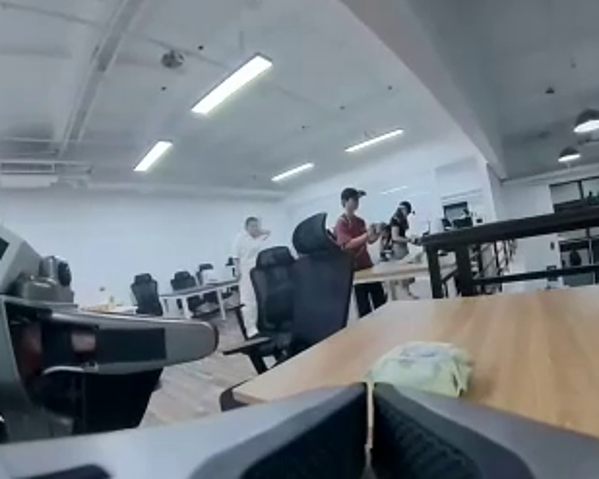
Measure the pack near (419,369) to the spot at (225,28), straight line.
A. 6 ft B. 13 ft
-> B.
Which one is less deep in the scene, the pack near (419,369) or the spot at (134,88)?
A. the spot at (134,88) B. the pack near (419,369)
-> B.
Does the spot at (142,175) lie farther from the camera than the spot at (326,74)?
A. Yes B. No
-> A.
How far off is the spot at (285,200) from whoever took this picture?
A. 46 ft B. 25 ft C. 13 ft
-> B.
Estimate the distance between the camera and the spot at (225,28).
A. 5 ft B. 10 ft
-> B.
I'm trying to tell which is farther from the camera, the spot at (283,144) or the spot at (134,22).
A. the spot at (283,144) B. the spot at (134,22)
-> A.
